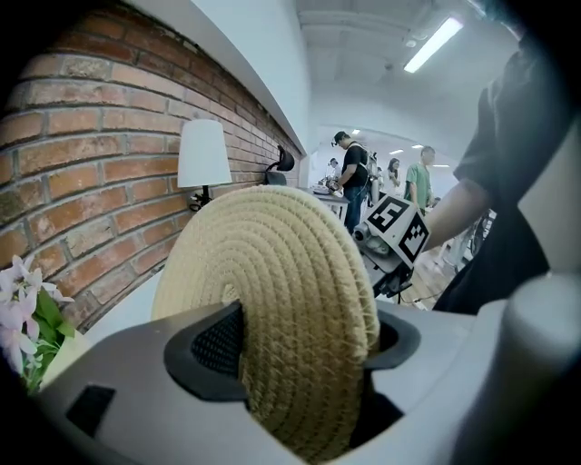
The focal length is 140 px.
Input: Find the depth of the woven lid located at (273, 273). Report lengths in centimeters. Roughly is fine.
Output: 9
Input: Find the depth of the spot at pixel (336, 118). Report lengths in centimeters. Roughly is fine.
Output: 219
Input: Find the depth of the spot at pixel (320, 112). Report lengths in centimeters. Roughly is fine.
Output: 218
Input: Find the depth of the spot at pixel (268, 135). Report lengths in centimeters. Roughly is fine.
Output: 95
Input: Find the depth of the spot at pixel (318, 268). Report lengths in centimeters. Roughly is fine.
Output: 8
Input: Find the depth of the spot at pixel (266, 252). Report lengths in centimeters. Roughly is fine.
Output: 10
